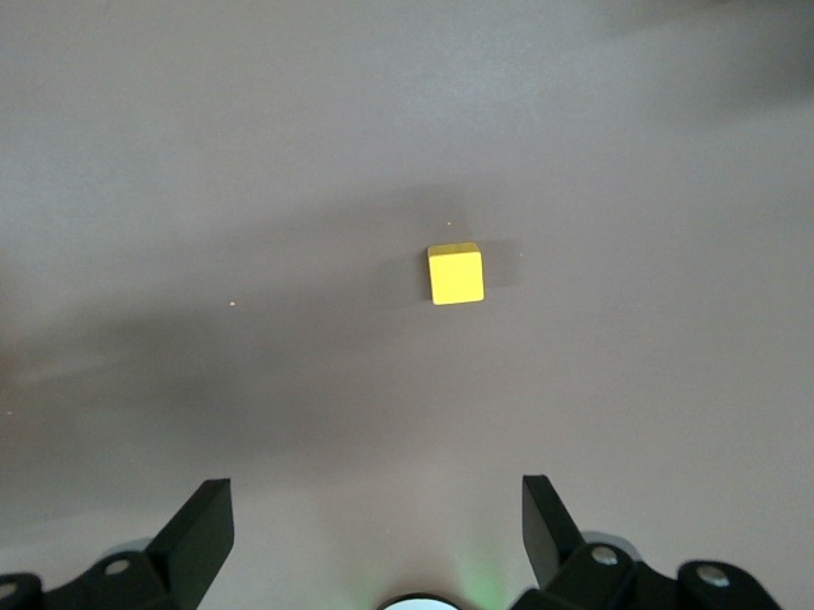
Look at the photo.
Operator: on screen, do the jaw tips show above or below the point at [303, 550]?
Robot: above
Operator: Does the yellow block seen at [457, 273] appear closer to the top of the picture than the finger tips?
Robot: yes
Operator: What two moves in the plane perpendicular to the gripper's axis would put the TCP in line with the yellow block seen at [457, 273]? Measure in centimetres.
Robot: 5.8 cm right / 5.5 cm up
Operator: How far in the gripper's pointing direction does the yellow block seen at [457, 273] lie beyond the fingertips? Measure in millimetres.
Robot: 311 mm
